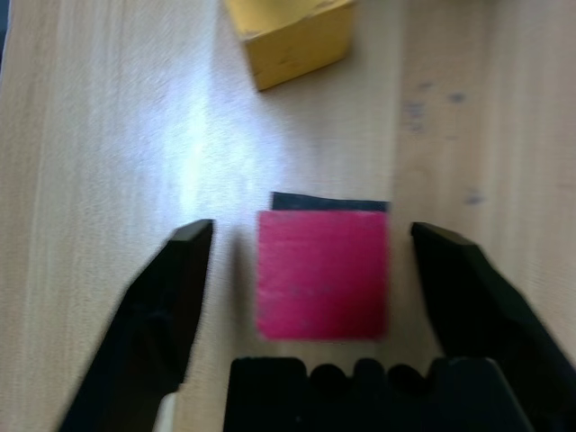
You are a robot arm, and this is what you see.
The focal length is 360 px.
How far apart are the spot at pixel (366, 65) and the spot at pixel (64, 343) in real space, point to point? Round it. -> around 0.18 m
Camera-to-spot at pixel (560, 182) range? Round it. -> around 0.16 m
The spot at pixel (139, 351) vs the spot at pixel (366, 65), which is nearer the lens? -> the spot at pixel (139, 351)
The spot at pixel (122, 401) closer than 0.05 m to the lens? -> no
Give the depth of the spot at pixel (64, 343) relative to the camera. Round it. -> around 0.15 m
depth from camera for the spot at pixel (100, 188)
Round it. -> around 0.16 m
